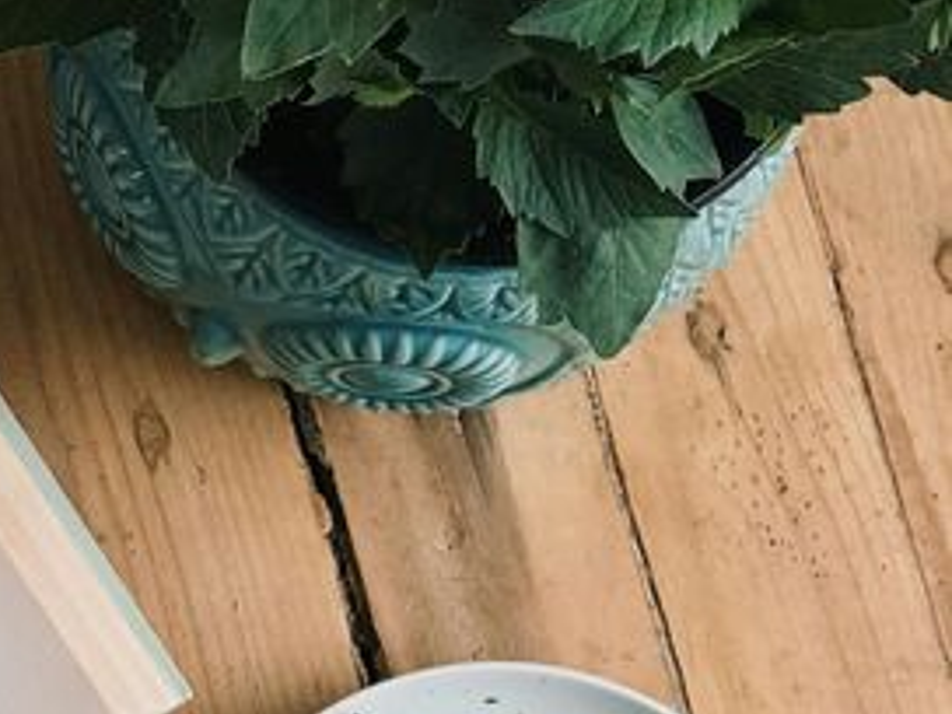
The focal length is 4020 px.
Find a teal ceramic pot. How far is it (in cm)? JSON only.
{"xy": [323, 267], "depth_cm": 75.6}
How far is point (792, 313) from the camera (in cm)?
88.1
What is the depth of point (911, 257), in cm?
88.3
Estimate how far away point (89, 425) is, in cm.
86.5
